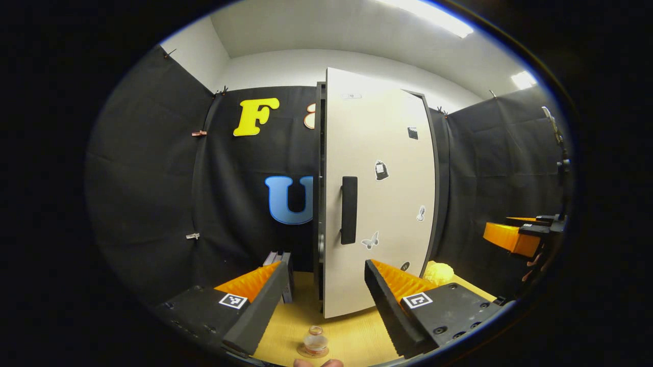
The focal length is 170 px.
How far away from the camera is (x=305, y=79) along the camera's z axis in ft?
3.006

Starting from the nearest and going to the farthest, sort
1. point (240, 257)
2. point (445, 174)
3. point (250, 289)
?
point (250, 289)
point (240, 257)
point (445, 174)

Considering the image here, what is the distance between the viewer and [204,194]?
782 mm

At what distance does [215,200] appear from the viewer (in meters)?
0.807

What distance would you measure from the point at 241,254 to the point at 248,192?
44.8 cm

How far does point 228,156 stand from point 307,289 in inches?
37.32

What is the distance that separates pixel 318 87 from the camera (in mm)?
441

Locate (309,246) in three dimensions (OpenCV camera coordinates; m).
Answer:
(-0.090, 0.388, 0.857)

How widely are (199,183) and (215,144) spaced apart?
11.16 inches

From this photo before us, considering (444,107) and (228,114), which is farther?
(444,107)

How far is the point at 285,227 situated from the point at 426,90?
1630mm

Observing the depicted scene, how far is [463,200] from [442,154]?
16.54 inches

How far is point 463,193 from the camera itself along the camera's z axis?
0.883 meters

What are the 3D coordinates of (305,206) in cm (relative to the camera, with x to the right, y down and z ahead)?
(-10.8, 12.9, 86.7)

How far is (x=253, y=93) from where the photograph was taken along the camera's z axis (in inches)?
34.38

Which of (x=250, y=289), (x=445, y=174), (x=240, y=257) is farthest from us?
(x=445, y=174)

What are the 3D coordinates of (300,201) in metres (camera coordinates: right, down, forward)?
(-0.133, 0.094, 0.867)

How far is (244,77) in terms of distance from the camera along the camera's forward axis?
879 mm

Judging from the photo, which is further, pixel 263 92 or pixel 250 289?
pixel 263 92

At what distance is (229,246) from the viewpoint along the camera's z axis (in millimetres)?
818

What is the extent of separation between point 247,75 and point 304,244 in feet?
4.749

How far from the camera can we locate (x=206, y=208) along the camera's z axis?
783 mm

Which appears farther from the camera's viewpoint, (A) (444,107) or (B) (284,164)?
(A) (444,107)
